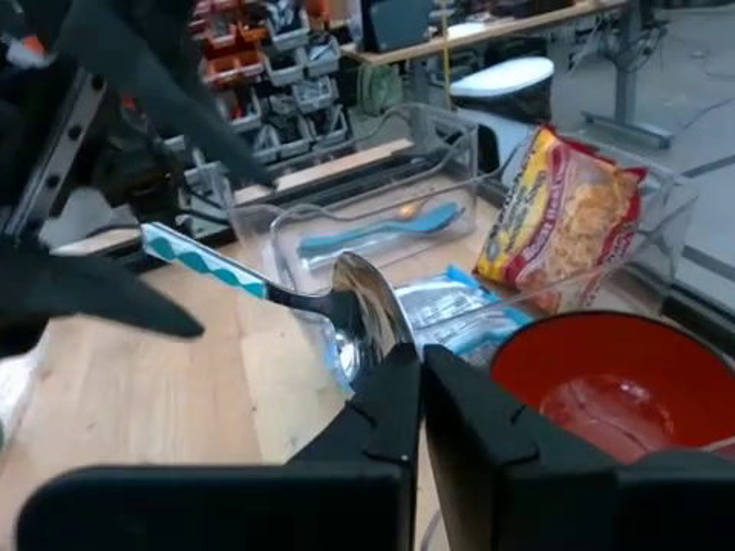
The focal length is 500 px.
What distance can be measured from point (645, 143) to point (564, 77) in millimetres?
1376

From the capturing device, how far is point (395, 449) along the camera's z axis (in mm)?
60

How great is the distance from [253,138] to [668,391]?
6.775 feet

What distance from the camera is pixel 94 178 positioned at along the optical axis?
199 millimetres

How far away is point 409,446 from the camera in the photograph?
0.062 m

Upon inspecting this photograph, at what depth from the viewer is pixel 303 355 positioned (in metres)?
0.405

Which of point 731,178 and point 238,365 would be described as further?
point 731,178

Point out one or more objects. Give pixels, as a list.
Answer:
- metal spoon (365, 312)

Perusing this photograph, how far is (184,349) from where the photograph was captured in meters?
0.446

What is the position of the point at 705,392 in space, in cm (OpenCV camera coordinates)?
(16.0, 5.6, 23.2)

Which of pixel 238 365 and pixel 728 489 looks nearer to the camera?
pixel 728 489

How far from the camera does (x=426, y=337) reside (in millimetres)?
323

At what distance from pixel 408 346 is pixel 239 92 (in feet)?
7.033

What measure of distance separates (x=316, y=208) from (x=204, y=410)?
12.45 inches

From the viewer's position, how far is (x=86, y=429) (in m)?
0.383

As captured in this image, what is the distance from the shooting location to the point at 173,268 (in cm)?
58.9

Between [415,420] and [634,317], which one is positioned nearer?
[415,420]

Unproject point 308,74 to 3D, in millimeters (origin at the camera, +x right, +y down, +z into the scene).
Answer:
(-242, -823, 2019)
